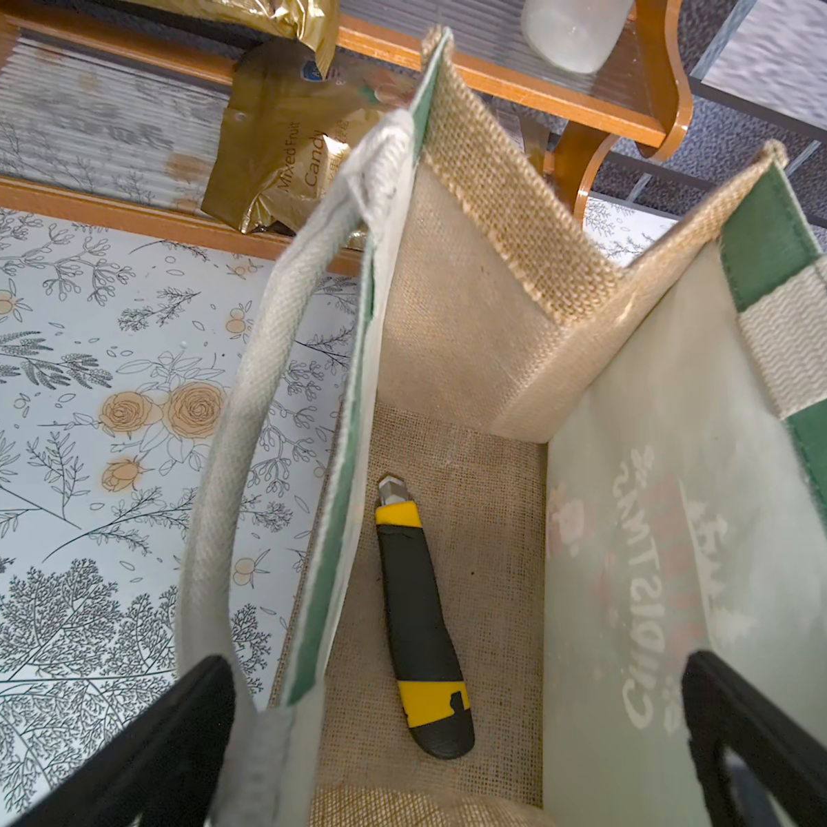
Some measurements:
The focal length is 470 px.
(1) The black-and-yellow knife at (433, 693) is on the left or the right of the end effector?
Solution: left
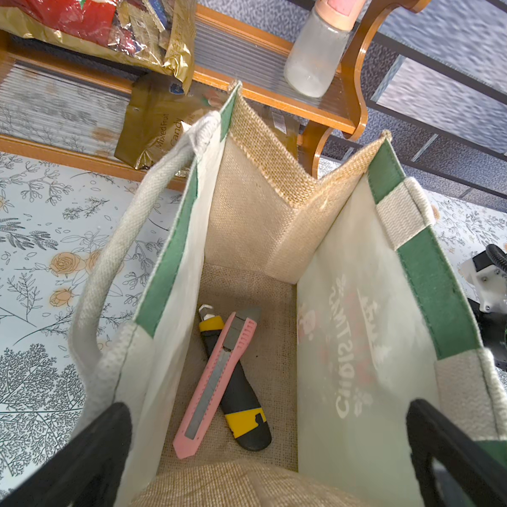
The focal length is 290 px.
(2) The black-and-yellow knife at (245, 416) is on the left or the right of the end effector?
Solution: left
